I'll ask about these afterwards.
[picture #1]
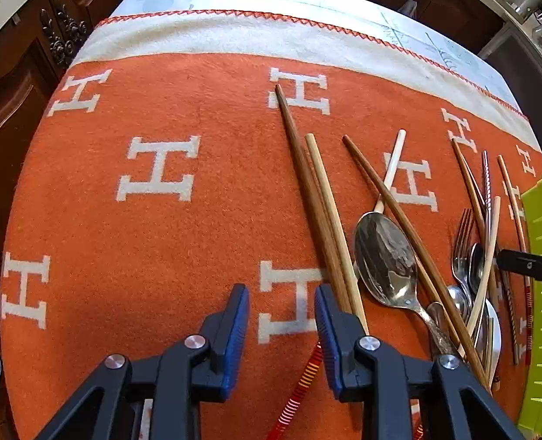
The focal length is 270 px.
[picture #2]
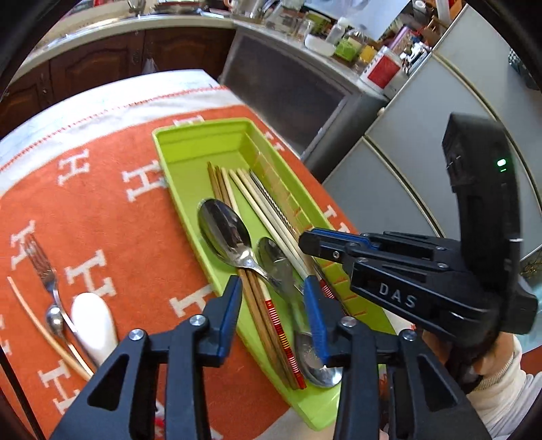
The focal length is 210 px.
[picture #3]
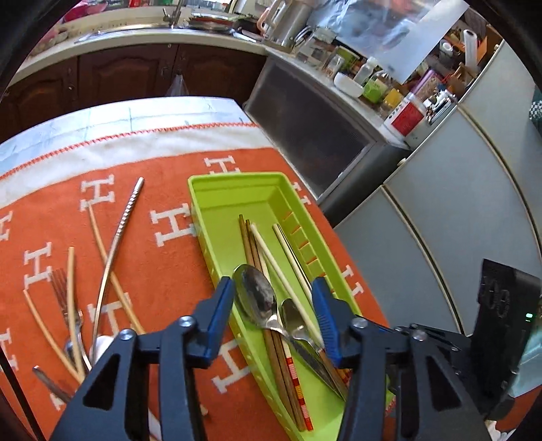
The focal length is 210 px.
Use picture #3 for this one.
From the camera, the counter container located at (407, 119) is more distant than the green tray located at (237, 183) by 0.239 meters.
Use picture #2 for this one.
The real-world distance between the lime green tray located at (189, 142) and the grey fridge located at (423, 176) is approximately 0.520 meters.
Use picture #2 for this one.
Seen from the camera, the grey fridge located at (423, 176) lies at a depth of 0.408 meters.
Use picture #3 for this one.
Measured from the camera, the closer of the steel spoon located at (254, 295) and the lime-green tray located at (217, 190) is the steel spoon.
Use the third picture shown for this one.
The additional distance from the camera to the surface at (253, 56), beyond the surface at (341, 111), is 0.119 meters.
